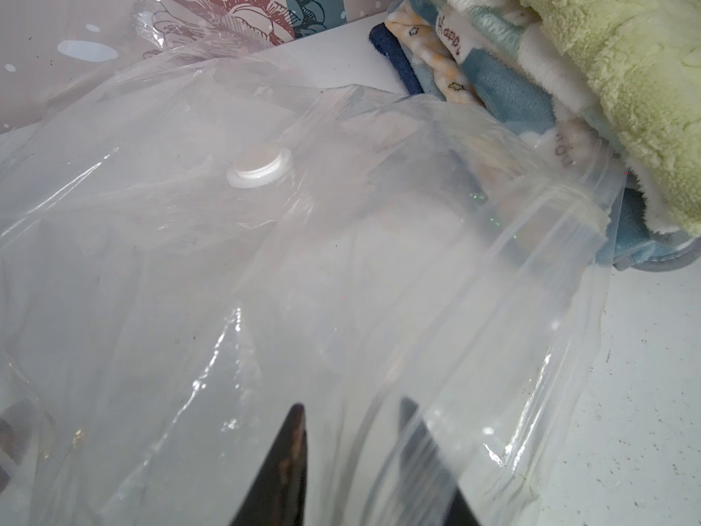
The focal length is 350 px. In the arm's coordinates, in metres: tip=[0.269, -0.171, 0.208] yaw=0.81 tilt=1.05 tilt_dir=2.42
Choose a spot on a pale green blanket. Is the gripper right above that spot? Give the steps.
Pale green blanket: pixel (693, 4)
Going straight down, the gripper lands at: (367, 445)
Error right in the picture: about 0.228 m
Error up in the picture: about 0.229 m
Picture right, in the arm's axes = (cos(yaw), sin(yaw)) = (cos(0.81), sin(0.81)) = (0.689, 0.724)
Picture up, in the arm's axes = (-sin(yaw), cos(yaw)) = (-0.724, 0.689)
Move = error right * picture right + error up * picture up = 0.228 * (0.689, 0.724) + 0.229 * (-0.724, 0.689) = (-0.009, 0.323) m
Target = tip + move = (0.269, -0.171) + (-0.009, 0.323) = (0.260, 0.152) m
Length of the move = sqrt((-0.009)^2 + 0.323^2) = 0.323 m
Lined up (within 0.02 m)? 0.323 >= 0.02, so no
